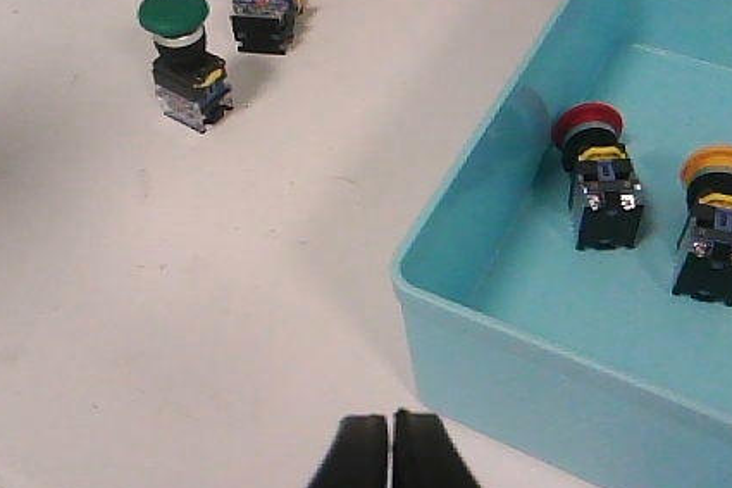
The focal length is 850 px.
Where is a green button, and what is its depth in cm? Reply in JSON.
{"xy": [173, 11], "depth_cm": 47.4}
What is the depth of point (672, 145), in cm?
50.5
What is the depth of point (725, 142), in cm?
50.7
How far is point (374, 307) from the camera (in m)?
0.45
